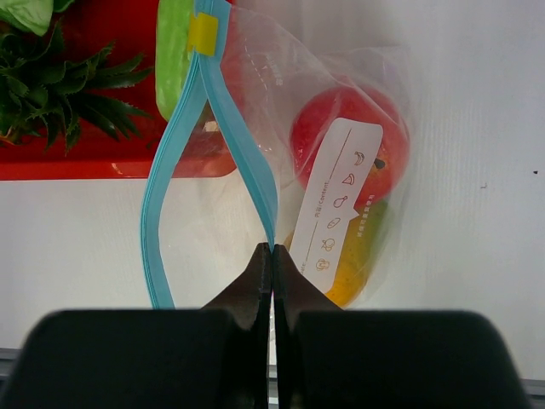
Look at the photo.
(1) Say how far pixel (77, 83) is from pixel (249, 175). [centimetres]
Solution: 15.5
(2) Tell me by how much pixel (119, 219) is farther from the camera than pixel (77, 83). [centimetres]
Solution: 11.5
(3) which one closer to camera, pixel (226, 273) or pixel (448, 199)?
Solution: pixel (448, 199)
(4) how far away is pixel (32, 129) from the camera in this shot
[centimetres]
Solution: 25.8
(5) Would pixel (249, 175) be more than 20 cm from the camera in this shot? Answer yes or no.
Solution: No
